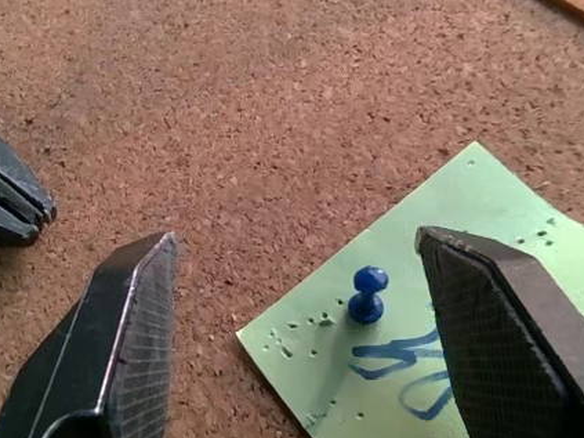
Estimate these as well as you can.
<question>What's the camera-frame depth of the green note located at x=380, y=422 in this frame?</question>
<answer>approximately 10.6 cm</answer>
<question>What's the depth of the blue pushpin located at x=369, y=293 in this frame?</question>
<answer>approximately 11.2 cm</answer>
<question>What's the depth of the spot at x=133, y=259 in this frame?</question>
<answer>approximately 9.0 cm</answer>
